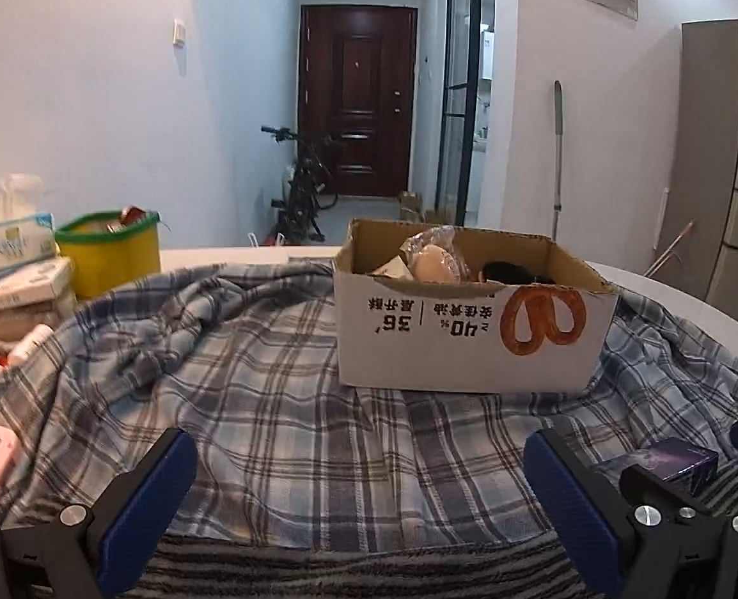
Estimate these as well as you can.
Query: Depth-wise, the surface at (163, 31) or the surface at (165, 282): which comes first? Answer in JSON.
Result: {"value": "surface at (165, 282)"}
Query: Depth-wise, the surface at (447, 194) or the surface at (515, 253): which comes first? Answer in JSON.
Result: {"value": "surface at (515, 253)"}
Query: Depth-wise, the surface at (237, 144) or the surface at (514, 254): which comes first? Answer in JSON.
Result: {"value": "surface at (514, 254)"}
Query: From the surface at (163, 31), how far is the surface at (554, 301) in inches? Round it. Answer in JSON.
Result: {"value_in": 53}
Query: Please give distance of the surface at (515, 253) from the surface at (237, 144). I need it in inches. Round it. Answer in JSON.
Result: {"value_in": 76}
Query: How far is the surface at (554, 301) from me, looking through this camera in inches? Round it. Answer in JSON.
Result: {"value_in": 10}
